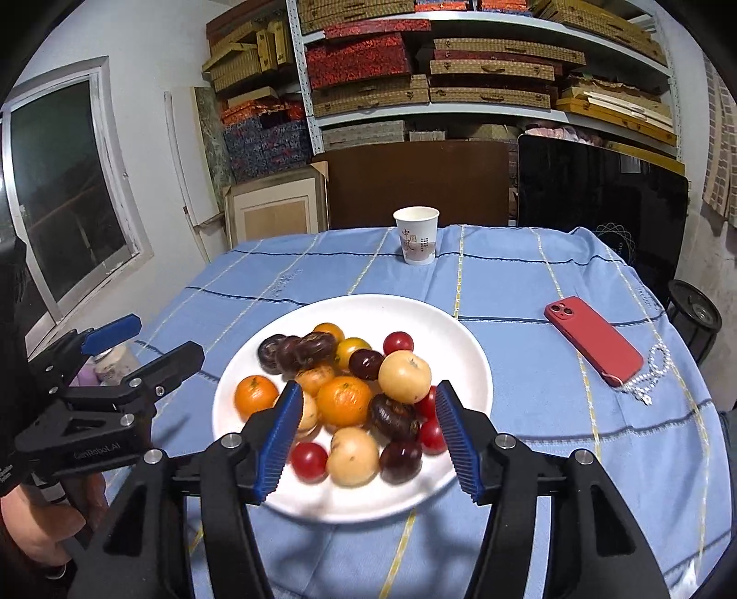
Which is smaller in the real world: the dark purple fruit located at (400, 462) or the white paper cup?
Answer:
dark purple fruit
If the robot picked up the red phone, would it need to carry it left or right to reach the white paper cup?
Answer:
left
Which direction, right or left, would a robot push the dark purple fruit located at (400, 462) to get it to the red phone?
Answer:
right
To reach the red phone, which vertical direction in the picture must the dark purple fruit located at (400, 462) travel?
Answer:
up
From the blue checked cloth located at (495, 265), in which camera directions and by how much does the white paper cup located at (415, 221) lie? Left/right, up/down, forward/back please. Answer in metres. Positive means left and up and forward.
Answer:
(+0.138, +0.058, -0.025)
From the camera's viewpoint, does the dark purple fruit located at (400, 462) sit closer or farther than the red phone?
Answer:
closer
